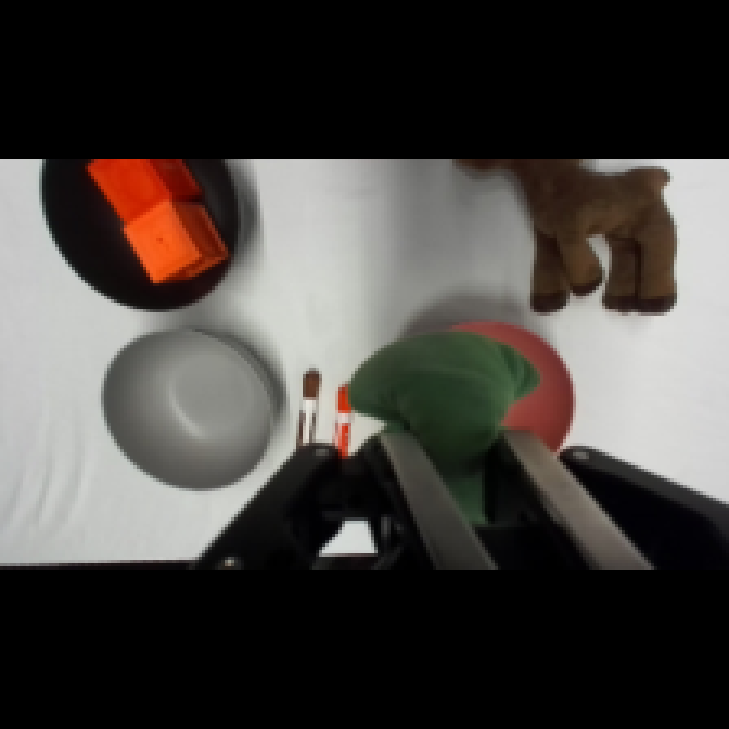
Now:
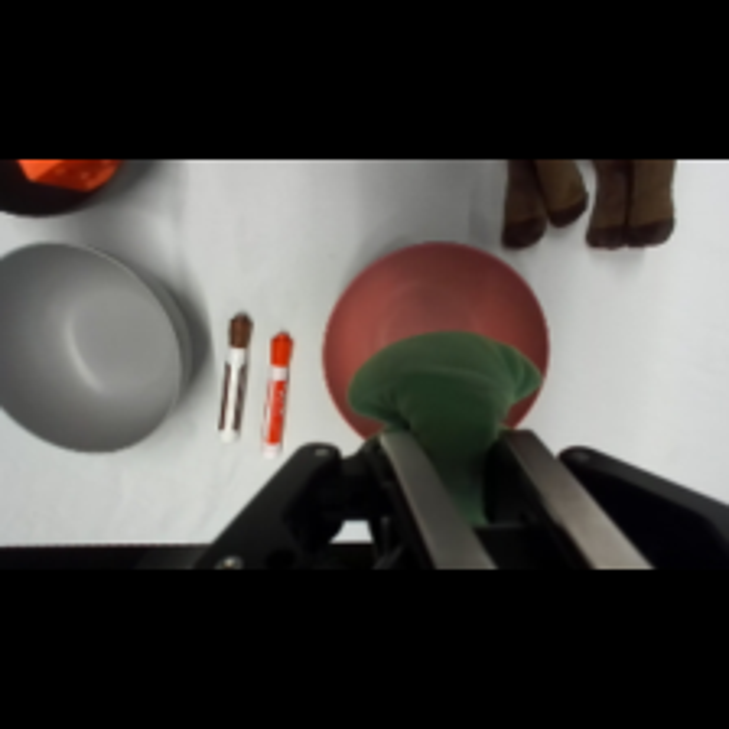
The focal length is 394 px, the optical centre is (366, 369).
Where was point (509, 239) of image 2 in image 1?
[537, 306]
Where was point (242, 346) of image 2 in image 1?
[313, 396]
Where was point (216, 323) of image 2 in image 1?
[291, 379]
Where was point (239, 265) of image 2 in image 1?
[310, 332]
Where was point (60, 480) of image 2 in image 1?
[160, 507]
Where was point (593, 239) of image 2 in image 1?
[609, 302]
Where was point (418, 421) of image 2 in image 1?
on the gripper
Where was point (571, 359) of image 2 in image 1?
[592, 401]
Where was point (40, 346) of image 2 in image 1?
[151, 403]
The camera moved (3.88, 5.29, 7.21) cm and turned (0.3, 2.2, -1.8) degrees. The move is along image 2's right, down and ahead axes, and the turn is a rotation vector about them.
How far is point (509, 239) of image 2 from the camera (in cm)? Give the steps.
Same point in image 1: (537, 306)
Lens distortion: small
Without the rotation = (537, 306) rotated by (-0.3, -2.2, 1.8) degrees = (521, 314)
Parallax in y = 314 - 239 = 75 px
Pixels from centre = 314 - 369 = -55 px
Depth = (focal length * move down - pixels from centre * move ahead) / parallax = (394 * 5.29 - (-55) * 7.21) / 75 = (2084.26 - (-396.55)) / 75 = 2480.81 / 75 = 33.1 cm
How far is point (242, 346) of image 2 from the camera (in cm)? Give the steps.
Same point in image 1: (313, 396)
Lens distortion: small
Without the rotation = (313, 396) rotated by (-0.3, -2.2, 1.8) degrees = (297, 396)
Parallax in x = 297 - 242 = 55 px
Pixels from centre = 297 - 366 = -69 px
Depth = (focal length * move right - pixels from centre * move ahead) / parallax = (394 * 3.88 - (-69) * 7.21) / 55 = (1528.72 - (-497.49)) / 55 = 2026.21 / 55 = 36.8 cm
